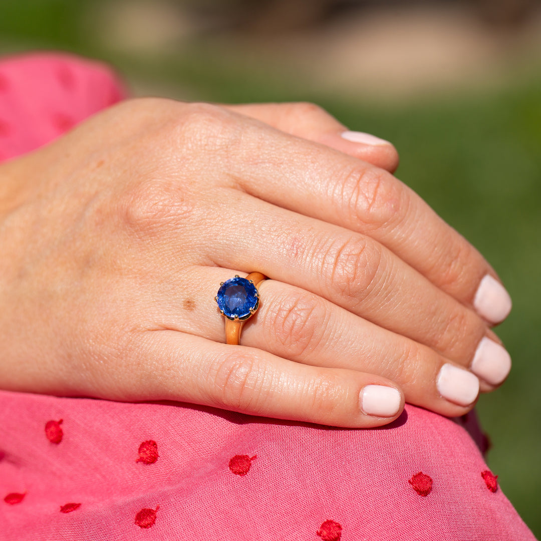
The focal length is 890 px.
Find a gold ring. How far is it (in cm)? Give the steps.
Position in the image: (238, 303)
Opposite edges: (227, 343), (250, 272)
Size in pixels = √((250 − 227)² + (343 − 272)²) = 75 px
Physical size ≈ 1.8 cm
Distance from the camera = focal length × physical size / size in pixels = 890 × 1.8 / 75 = 21.4 cm
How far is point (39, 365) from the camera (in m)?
0.237
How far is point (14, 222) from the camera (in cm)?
25.3
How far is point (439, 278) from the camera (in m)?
0.235
